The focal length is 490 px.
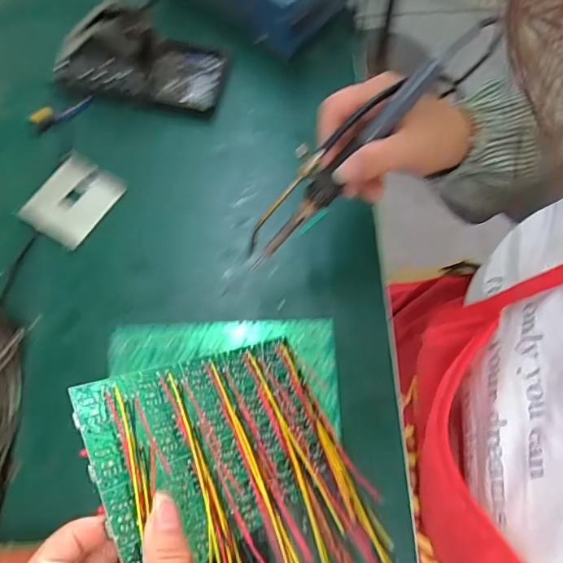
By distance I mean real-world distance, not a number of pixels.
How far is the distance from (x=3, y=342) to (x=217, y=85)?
1.020 ft

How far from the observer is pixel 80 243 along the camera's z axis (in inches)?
17.23

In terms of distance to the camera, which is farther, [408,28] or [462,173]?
[408,28]

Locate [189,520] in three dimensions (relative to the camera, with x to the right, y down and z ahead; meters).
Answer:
(-0.047, 0.122, 0.252)

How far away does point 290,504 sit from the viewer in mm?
303

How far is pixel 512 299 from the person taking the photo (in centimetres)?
29.9

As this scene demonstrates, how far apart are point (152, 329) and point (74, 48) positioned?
281 mm

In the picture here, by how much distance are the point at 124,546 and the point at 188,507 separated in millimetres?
39

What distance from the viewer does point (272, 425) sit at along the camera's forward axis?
32.4 cm

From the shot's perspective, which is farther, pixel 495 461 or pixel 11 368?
pixel 11 368

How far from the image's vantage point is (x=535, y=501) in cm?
24.9

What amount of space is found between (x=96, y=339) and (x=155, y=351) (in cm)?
6.1

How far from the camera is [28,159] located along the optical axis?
1.513 feet

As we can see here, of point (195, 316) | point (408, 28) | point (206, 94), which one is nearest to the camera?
point (195, 316)

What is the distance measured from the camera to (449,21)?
1305mm

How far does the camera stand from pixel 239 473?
0.288 meters

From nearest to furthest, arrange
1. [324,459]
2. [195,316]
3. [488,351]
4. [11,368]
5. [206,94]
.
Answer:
[488,351], [324,459], [11,368], [195,316], [206,94]

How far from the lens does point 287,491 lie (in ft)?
1.006

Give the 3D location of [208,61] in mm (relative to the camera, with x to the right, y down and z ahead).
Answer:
(-75, -227, 507)

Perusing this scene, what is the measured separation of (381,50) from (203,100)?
87.1 centimetres

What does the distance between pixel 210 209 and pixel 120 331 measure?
5.35 inches

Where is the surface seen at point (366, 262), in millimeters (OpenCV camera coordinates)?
(76, -17, 441)

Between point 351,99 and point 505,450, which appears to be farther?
point 351,99
